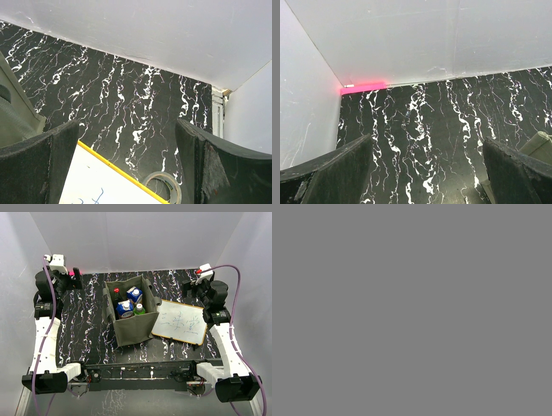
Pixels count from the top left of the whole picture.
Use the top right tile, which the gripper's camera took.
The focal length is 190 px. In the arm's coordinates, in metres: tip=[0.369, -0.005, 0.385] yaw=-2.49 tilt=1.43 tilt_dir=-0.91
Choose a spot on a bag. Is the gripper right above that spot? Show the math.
Bag: at (546, 142)
Spot straight below the gripper: (431, 201)
Offset right in the image ≈ 0.141 m
Offset up in the image ≈ 0.028 m
Image right, in the arm's axes = (cos(yaw), sin(yaw)) = (cos(-2.49), sin(-2.49)) = (-0.795, -0.606)
Image up, in the arm's axes = (-sin(yaw), cos(yaw)) = (0.606, -0.795)
Move = offset right × image right + offset up × image up = 0.141 × (-0.795, -0.606) + 0.028 × (0.606, -0.795) = (-0.095, -0.108) m
Target = tip + move = (0.369, -0.005) + (-0.095, -0.108) = (0.274, -0.113) m
Distance to move = √((-0.095)² + (-0.108)²) = 0.144 m
Lined up (within 0.02 m)? 0.144 ≥ 0.02, so no
